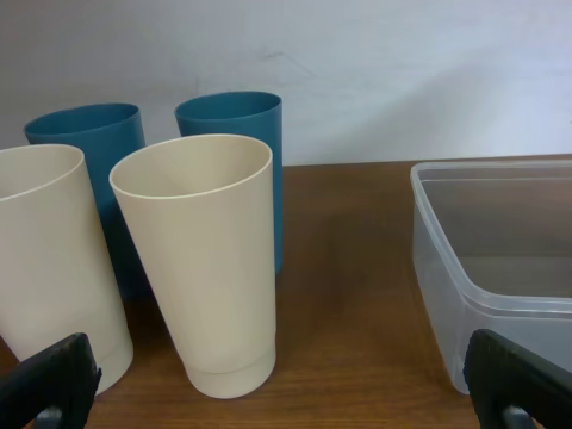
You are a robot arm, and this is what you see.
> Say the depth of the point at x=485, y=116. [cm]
58.7cm
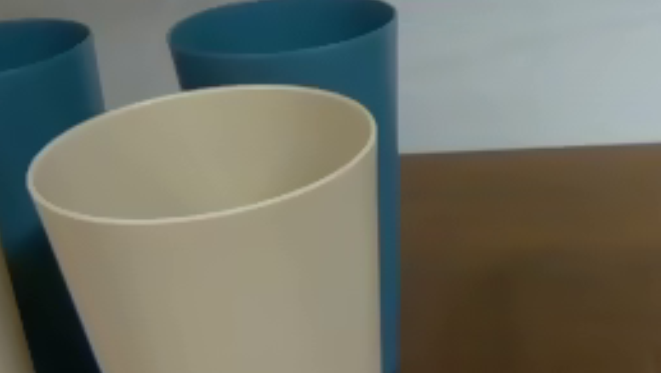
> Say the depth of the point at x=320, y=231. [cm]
19.4cm
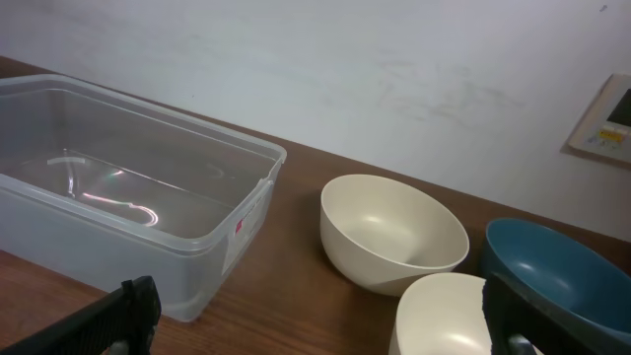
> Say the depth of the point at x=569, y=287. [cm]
39.9cm
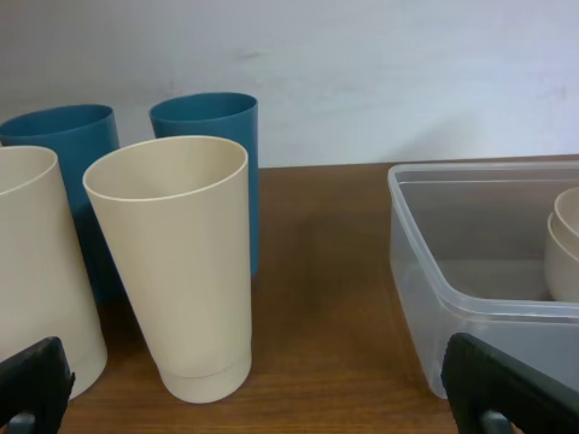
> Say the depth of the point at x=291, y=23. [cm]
53.2cm
